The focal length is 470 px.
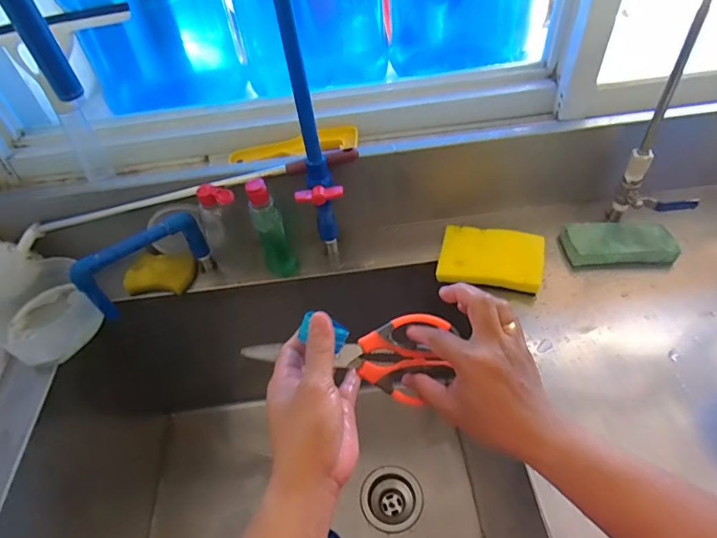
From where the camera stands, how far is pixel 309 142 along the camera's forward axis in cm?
61.0

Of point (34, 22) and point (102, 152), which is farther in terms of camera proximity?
point (102, 152)

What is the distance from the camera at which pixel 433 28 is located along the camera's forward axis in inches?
34.13

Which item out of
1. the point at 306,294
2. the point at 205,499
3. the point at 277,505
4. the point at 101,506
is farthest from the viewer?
the point at 306,294

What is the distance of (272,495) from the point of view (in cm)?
30.9

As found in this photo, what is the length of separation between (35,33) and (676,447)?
2.348 ft

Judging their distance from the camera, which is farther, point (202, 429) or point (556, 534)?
point (202, 429)

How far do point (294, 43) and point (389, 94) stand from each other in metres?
0.322

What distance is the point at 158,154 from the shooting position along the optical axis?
74.2cm

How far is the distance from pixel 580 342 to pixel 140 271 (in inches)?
25.69

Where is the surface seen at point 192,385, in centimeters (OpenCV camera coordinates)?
(-38.9, 27.1, 108.7)

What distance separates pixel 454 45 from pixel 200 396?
93.5 cm

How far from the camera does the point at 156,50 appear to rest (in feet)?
3.317

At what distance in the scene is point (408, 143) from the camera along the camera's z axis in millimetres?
694

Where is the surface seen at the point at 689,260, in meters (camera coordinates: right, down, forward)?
(0.488, -0.013, 0.686)

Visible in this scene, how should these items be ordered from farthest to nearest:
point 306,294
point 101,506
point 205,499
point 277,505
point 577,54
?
point 306,294
point 205,499
point 101,506
point 577,54
point 277,505

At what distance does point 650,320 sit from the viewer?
62.8cm

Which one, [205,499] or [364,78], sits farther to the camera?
[205,499]

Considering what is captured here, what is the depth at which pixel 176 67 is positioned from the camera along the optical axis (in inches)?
41.87

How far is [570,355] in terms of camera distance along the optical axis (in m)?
0.601

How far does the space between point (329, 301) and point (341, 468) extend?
0.891m

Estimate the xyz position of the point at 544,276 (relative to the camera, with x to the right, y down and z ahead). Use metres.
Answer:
(0.280, 0.012, 0.699)

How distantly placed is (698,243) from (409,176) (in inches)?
17.92
